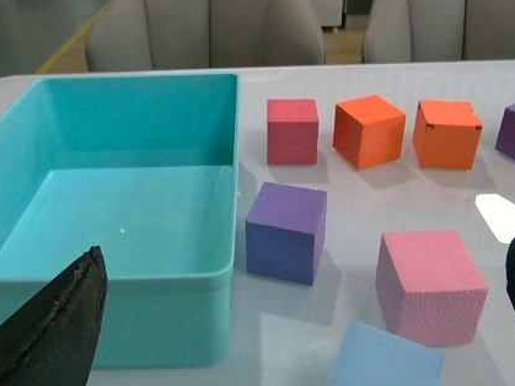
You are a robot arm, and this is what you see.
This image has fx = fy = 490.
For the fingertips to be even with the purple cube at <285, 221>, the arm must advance 0.237 meters.
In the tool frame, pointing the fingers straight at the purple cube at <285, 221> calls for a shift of 0.023 meters right and 0.190 meters down.
